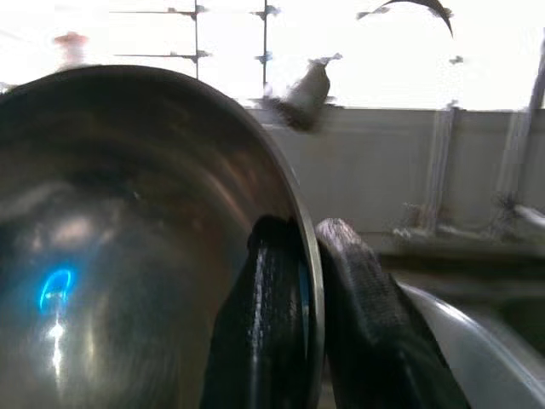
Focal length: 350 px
Find the depth of pixel 298,317.
=> around 6.4 cm
How far apart, point to point, are pixel 35,377 and pixel 55,336?
=> around 1.4 cm
How far off is pixel 123,312 from whoever took this picture?
=> around 12.0 cm
Tell me the distance from the viewpoint to pixel 35,377.
=> around 11.6 cm
Quick check: how far is pixel 83,195 from pixel 298,317?
=> around 10.6 cm
Using depth, how far is pixel 123,312 from pixel 26,331?
=> around 3.4 cm
At what distance from the camera does pixel 12,397 appear?
=> around 11.4 cm
